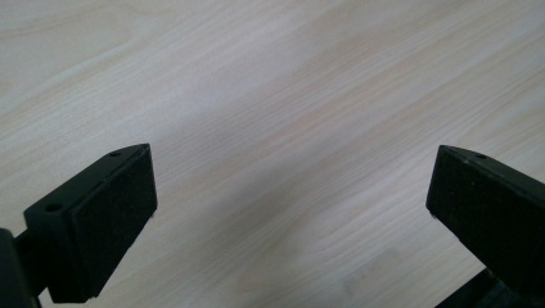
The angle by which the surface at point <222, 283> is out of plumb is 90°.
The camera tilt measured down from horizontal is 79°.
